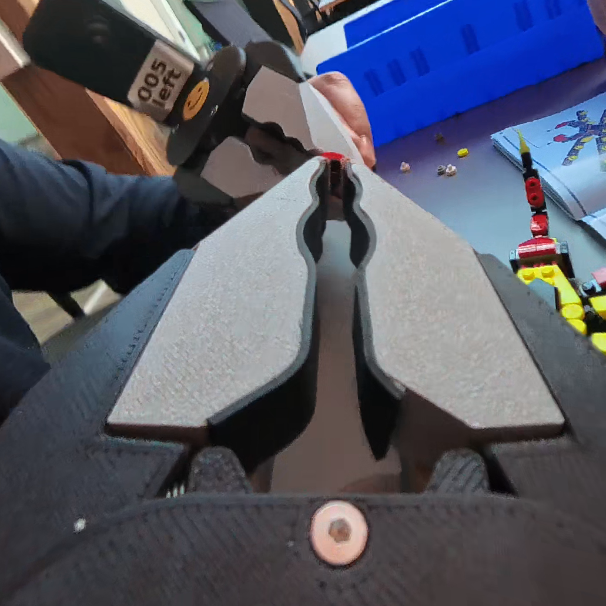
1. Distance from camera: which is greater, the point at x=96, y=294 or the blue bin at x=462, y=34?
the point at x=96, y=294
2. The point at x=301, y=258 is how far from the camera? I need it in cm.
9.5 cm
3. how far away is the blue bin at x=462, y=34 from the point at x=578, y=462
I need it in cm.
40.8 cm
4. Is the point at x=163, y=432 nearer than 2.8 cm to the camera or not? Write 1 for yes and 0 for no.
0
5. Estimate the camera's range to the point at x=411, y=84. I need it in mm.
405 mm
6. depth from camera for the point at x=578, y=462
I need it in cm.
6.4 cm
